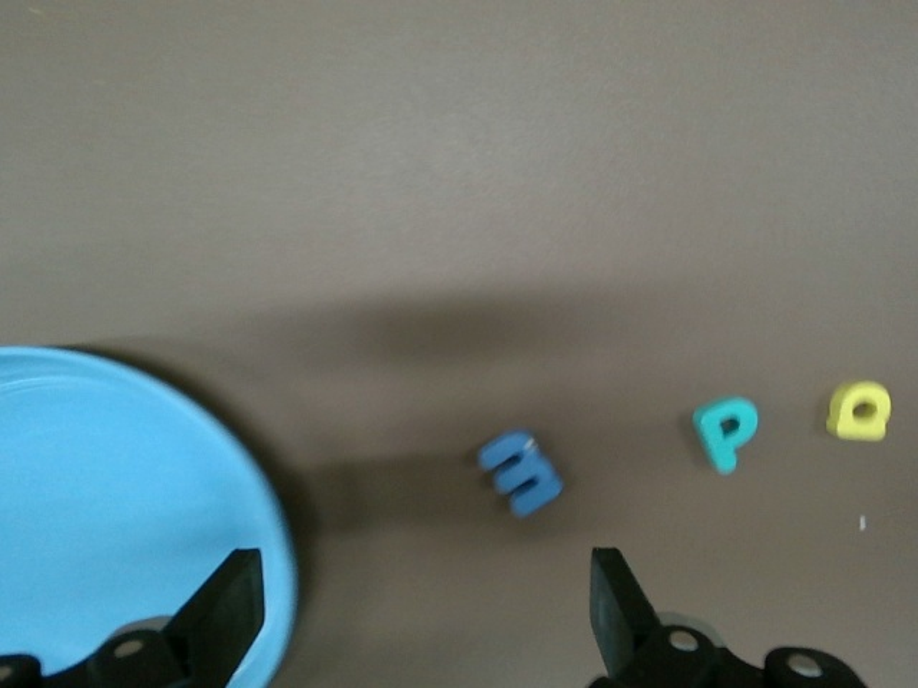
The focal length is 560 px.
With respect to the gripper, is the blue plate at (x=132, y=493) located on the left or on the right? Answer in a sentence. With the gripper as reference, the blue plate at (x=132, y=493) sits to the left.
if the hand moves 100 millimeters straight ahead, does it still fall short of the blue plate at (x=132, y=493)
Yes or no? no
